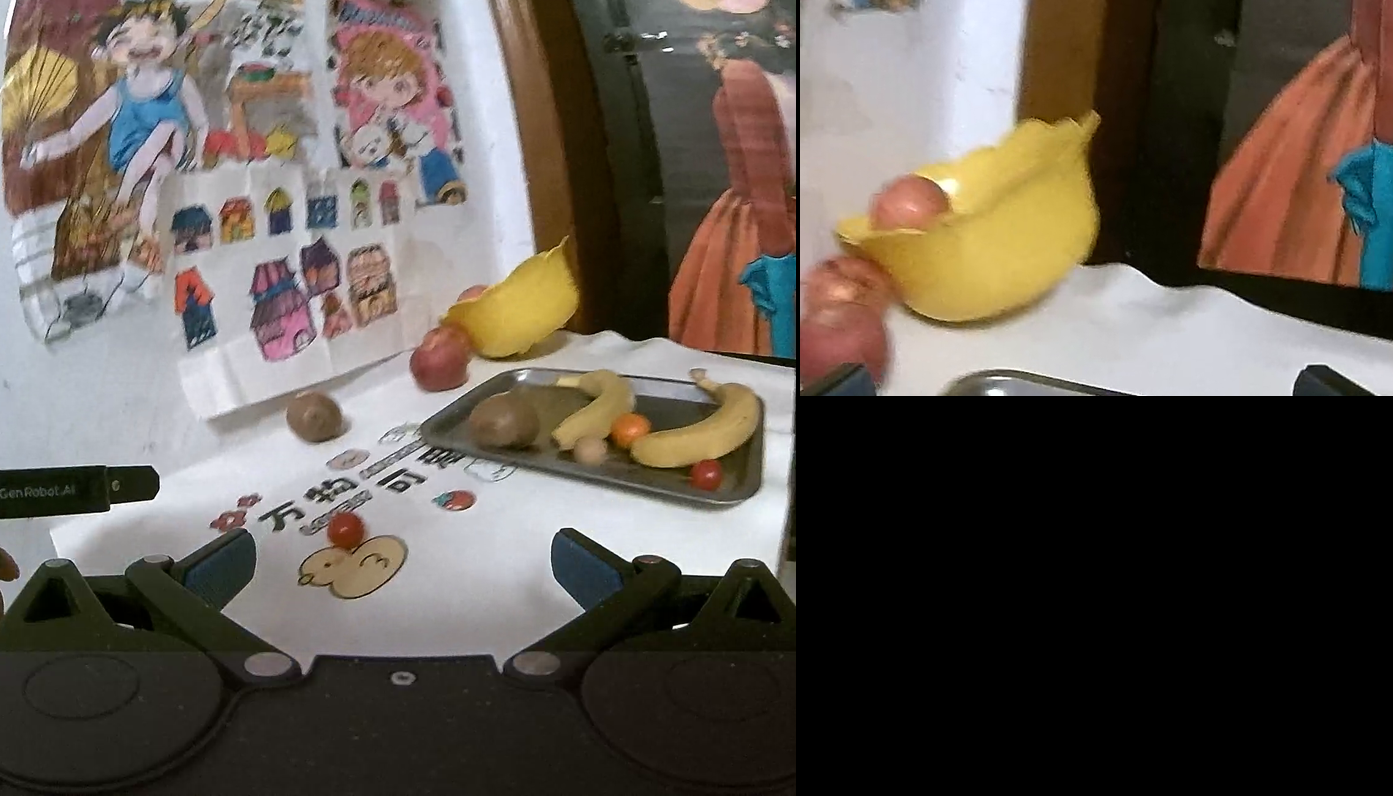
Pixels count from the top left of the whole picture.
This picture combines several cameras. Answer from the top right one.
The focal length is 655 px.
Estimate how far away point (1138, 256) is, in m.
0.901
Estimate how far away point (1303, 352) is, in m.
0.514
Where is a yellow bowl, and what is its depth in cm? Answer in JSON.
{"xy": [991, 253], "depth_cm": 43.6}
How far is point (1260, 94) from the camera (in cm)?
81.8
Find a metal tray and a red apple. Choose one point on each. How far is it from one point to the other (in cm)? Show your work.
Metal tray: at (1009, 394), depth ≈ 40.4 cm
Red apple: at (912, 204), depth ≈ 49.6 cm
Offset across the image ≈ 14.9 cm
Depth offset = 49.6 − 40.4 = 9.2 cm
Total distance = √(offset across the image² + depth offset²) = √(14.9² + 9.2²) = 17.5 cm
